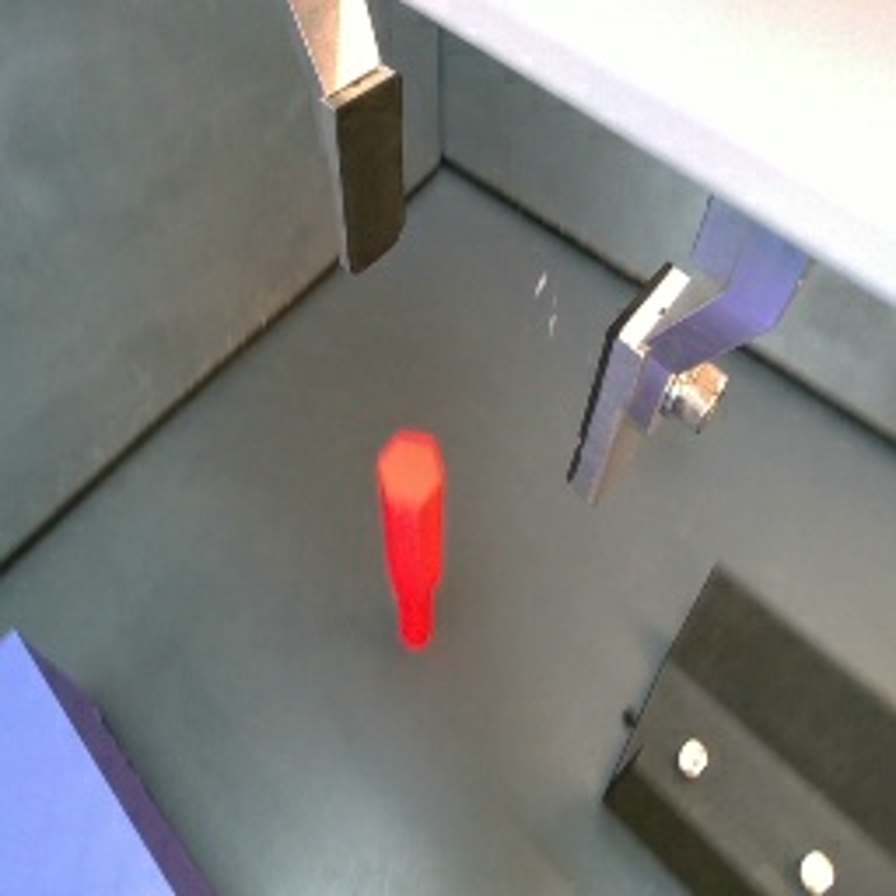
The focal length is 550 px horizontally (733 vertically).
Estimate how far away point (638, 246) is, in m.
0.37
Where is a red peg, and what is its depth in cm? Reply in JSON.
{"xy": [411, 470], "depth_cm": 18.2}
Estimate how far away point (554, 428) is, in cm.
31.9
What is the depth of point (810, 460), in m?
0.31
